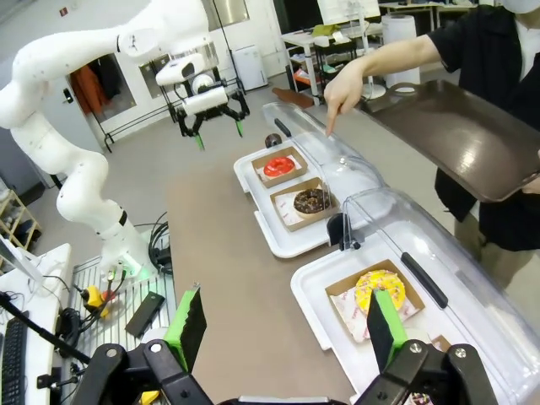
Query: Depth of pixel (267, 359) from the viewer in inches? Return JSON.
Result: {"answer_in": 20.2}
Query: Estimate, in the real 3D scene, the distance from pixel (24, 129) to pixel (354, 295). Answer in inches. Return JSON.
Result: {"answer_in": 33.4}
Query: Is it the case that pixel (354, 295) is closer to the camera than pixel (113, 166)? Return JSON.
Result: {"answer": true}
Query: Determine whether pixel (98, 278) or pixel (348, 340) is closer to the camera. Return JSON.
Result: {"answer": "pixel (348, 340)"}
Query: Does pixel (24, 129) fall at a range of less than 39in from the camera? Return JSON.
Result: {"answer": true}
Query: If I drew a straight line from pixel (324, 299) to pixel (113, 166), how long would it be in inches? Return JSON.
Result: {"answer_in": 127.8}
